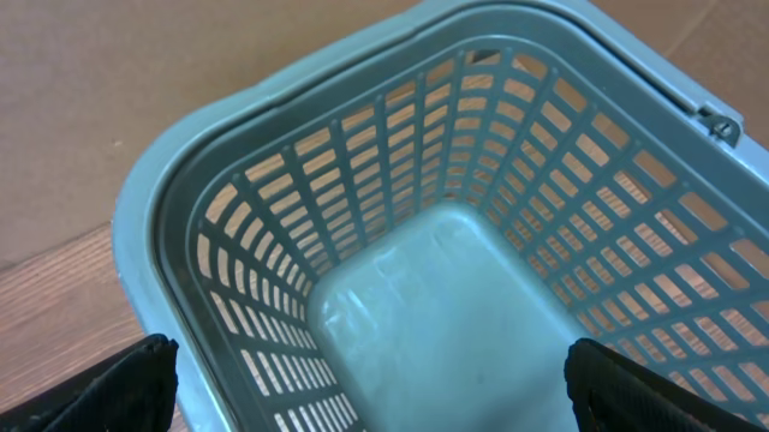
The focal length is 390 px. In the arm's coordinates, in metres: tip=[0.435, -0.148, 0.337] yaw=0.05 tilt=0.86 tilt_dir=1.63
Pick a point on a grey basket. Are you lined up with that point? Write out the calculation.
Grey basket: pixel (180, 205)
Where the gripper would land if lowered straight down: (383, 383)
Offset right in the image: about -0.106 m
Offset up in the image: about 0.079 m
Image right, in the arm's axes = (cos(yaw), sin(yaw)) = (cos(0.05), sin(0.05)) = (0.999, 0.050)
Image up, in the arm's axes = (-sin(yaw), cos(yaw)) = (-0.050, 0.999)
Move = offset right * image right + offset up * image up = -0.106 * (0.999, 0.050) + 0.079 * (-0.050, 0.999) = (-0.110, 0.074) m
Goal = tip + move = (0.435, -0.148) + (-0.110, 0.074) = (0.325, -0.074) m
Distance to move = sqrt((-0.110)^2 + 0.074^2) = 0.133 m
Lined up (within 0.02 m)? 0.133 >= 0.02, so no
